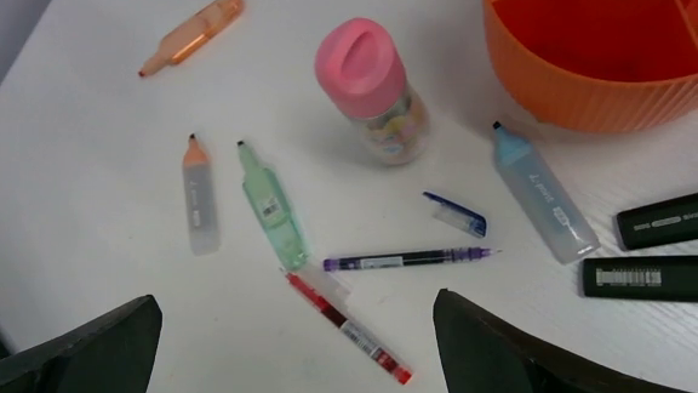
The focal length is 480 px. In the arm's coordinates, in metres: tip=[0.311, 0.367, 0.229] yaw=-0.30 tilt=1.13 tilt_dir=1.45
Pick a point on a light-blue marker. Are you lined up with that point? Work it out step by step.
Light-blue marker: pixel (550, 209)
Going straight down, the gripper lands at: (407, 329)
Gap right in the image ≈ 0.096 m
Gap up in the image ≈ 0.072 m
Image right, in the arm's axes = (cos(yaw), sin(yaw)) = (cos(-0.30), sin(-0.30)) = (0.955, -0.296)
Image up, in the arm's axes = (-sin(yaw), cos(yaw)) = (0.296, 0.955)
Move = gap right × image right + gap up × image up = 0.096 × (0.955, -0.296) + 0.072 × (0.296, 0.955) = (0.113, 0.040) m
Goal = tip + move = (0.311, 0.367) + (0.113, 0.040) = (0.424, 0.407) m
Distance to move = √(0.113² + 0.040²) = 0.120 m
Lined up (within 0.02 m)? 0.120 ≥ 0.02, so no
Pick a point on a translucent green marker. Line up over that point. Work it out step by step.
Translucent green marker: pixel (263, 189)
Going straight down, the gripper lands at: (407, 329)
Gap right in the image ≈ -0.103 m
Gap up in the image ≈ 0.109 m
Image right, in the arm's axes = (cos(yaw), sin(yaw)) = (cos(-0.30), sin(-0.30)) = (0.955, -0.296)
Image up, in the arm's axes = (-sin(yaw), cos(yaw)) = (0.296, 0.955)
Move = gap right × image right + gap up × image up = -0.103 × (0.955, -0.296) + 0.109 × (0.296, 0.955) = (-0.066, 0.135) m
Goal = tip + move = (0.311, 0.367) + (-0.066, 0.135) = (0.245, 0.502) m
Distance to move = √((-0.066)² + 0.135²) = 0.150 m
Lined up before moving (within 0.02 m)? 0.150 ≥ 0.02, so no
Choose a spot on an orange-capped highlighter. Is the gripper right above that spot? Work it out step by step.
Orange-capped highlighter: pixel (190, 35)
Going straight down, the gripper lands at: (407, 329)
Gap right in the image ≈ -0.172 m
Gap up in the image ≈ 0.258 m
Image right, in the arm's axes = (cos(yaw), sin(yaw)) = (cos(-0.30), sin(-0.30)) = (0.955, -0.296)
Image up, in the arm's axes = (-sin(yaw), cos(yaw)) = (0.296, 0.955)
Move = gap right × image right + gap up × image up = -0.172 × (0.955, -0.296) + 0.258 × (0.296, 0.955) = (-0.088, 0.297) m
Goal = tip + move = (0.311, 0.367) + (-0.088, 0.297) = (0.223, 0.664) m
Distance to move = √((-0.088)² + 0.297²) = 0.310 m
Lined up (within 0.02 m)? 0.310 ≥ 0.02, so no
